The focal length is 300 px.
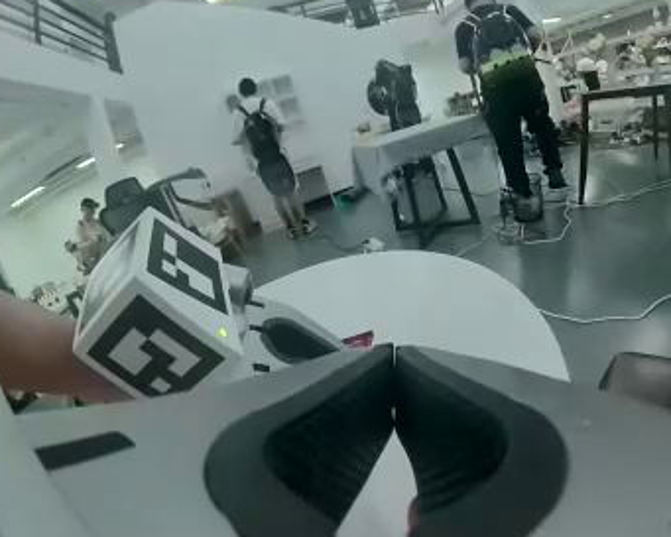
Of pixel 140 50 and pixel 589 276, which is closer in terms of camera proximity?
pixel 589 276

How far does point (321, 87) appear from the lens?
155.97 inches

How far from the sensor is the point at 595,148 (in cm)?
243.0

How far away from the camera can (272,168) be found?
335.3 cm

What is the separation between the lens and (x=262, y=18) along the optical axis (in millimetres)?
3476

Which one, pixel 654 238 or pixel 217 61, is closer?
pixel 654 238

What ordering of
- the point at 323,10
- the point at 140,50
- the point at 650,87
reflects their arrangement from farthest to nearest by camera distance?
the point at 323,10 → the point at 140,50 → the point at 650,87

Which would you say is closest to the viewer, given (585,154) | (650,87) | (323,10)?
(650,87)

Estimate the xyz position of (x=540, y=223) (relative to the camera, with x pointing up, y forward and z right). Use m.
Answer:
(0.250, 1.672, 1.358)

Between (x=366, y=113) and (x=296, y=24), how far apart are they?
1.819m

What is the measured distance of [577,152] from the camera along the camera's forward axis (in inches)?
100.31

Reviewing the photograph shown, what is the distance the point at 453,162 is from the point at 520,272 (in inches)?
35.76

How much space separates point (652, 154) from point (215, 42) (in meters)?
5.761

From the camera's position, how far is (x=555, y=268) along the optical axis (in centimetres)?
127.2

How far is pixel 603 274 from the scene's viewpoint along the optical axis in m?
1.077

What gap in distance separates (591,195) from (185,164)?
4.995 metres

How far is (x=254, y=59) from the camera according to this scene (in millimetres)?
3682

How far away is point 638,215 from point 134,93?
6.023 m

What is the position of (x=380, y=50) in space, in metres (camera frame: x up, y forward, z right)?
(3.551, 3.951, 0.640)

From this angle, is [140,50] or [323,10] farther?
[323,10]

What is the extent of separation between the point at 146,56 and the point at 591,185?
19.338ft

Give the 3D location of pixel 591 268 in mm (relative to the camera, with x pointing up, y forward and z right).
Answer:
(-65, 1146, 1236)

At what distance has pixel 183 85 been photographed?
3716 millimetres
